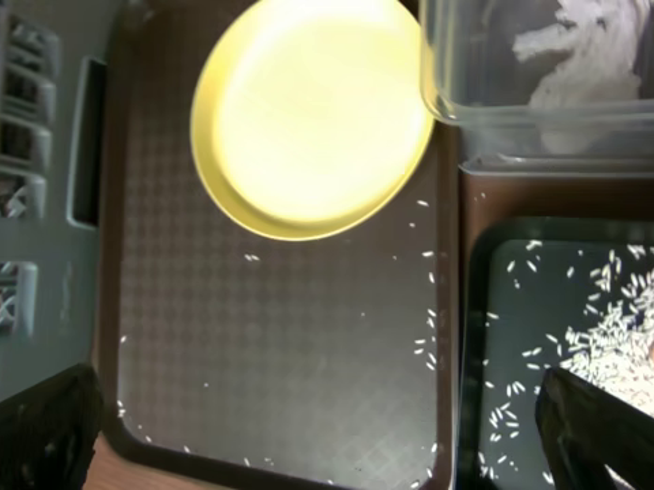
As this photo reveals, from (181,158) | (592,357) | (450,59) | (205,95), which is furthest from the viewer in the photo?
(181,158)

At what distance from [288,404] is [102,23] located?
362 millimetres

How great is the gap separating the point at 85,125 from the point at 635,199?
409 mm

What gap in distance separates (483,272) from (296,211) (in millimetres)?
133

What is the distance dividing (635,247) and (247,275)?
247mm

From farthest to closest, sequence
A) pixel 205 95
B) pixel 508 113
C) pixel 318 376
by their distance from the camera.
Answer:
pixel 205 95 > pixel 318 376 > pixel 508 113

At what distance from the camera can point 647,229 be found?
24.2 cm

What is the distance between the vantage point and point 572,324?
0.254m

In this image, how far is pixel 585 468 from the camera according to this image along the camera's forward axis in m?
0.079

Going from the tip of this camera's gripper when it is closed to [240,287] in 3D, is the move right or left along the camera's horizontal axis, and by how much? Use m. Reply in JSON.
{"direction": "left", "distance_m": 0.063}

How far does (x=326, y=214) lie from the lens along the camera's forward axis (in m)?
0.311

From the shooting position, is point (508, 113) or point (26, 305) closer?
point (508, 113)

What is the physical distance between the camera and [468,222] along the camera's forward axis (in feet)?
0.915

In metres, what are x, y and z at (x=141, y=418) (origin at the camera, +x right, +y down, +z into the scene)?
(-0.156, 0.146, 0.364)

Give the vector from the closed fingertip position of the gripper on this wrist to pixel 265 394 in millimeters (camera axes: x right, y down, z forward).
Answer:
(-42, 75, 228)

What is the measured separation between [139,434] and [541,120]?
0.371 meters

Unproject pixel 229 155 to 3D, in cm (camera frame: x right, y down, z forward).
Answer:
(-7.6, -7.0, 34.3)

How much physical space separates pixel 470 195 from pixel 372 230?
66mm

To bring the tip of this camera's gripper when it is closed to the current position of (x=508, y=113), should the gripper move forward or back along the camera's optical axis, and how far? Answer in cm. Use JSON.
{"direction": "forward", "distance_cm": 8.3}

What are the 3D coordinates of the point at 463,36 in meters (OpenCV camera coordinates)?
(0.086, -0.131, 0.278)

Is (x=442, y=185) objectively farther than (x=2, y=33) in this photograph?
No

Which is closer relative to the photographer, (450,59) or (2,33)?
(450,59)

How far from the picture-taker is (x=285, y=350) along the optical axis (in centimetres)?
31.9

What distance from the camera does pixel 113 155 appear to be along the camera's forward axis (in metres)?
0.386

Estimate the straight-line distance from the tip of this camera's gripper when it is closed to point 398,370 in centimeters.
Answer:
20.5

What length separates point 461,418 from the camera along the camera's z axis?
0.268 m

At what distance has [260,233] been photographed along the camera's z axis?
1.019 feet
